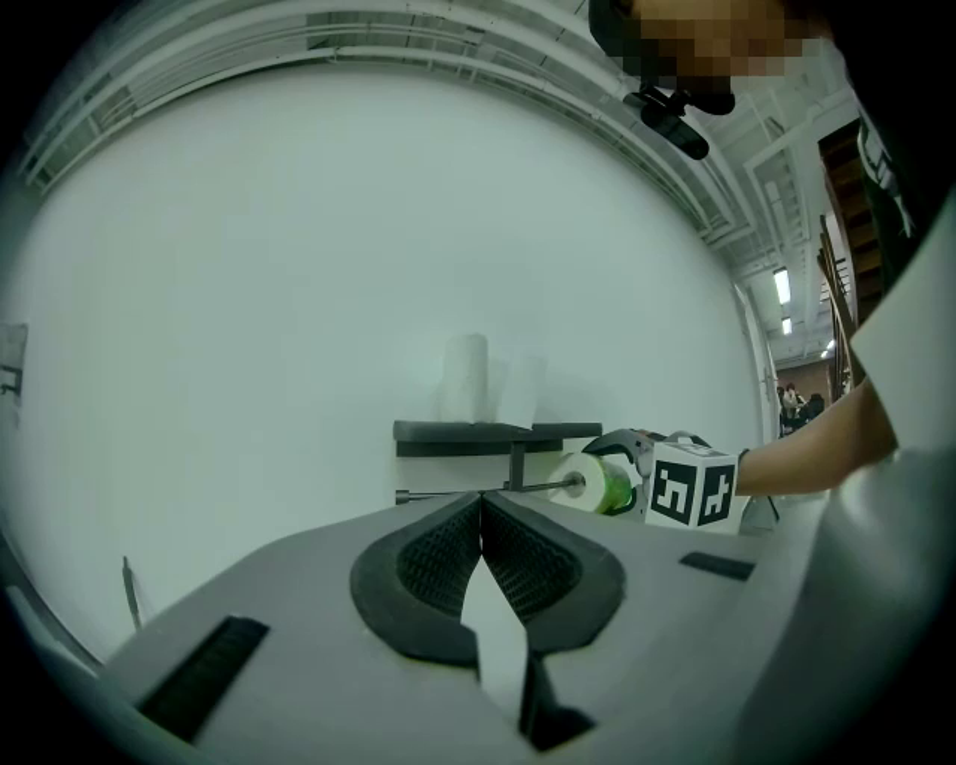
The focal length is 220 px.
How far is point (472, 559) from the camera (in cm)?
9.4
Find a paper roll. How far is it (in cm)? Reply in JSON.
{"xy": [463, 395], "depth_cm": 23.9}
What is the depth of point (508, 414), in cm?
25.4
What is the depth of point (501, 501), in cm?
9.4
